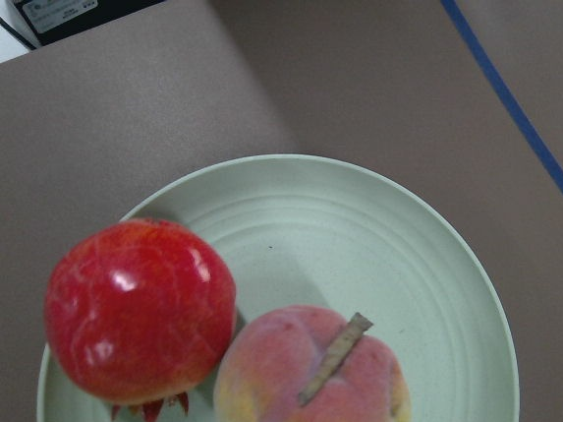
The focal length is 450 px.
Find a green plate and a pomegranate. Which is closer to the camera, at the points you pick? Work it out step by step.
Green plate: pixel (422, 286), depth ≈ 25.6 cm
Pomegranate: pixel (138, 311), depth ≈ 17.0 cm
Comparison: 17.0 < 25.6
Answer: pomegranate
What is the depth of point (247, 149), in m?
0.273
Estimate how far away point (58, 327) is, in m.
0.170
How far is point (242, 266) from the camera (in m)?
0.250
